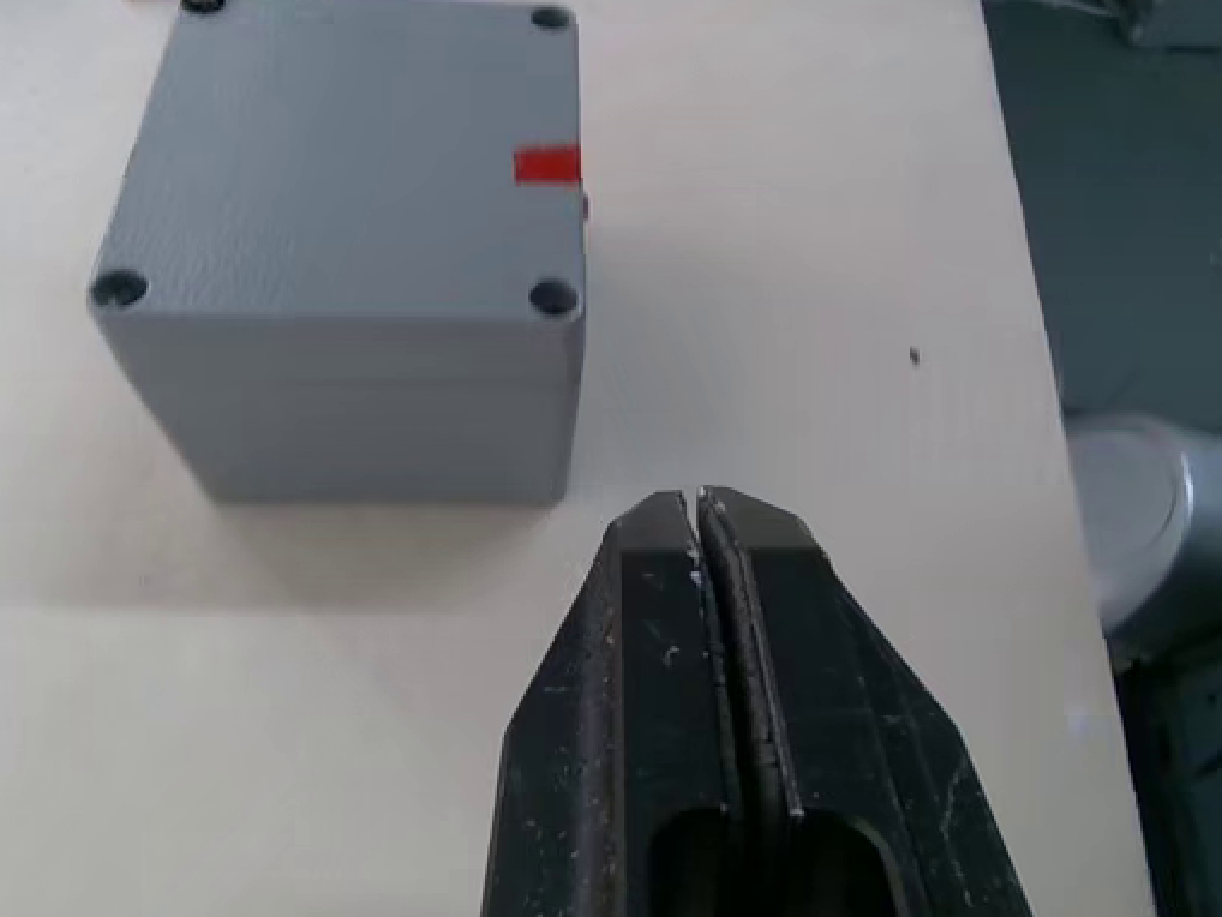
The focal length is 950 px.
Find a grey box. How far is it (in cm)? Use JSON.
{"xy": [339, 289], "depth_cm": 13.8}
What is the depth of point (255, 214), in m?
0.144
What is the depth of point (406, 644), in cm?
16.9
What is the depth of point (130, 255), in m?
0.138
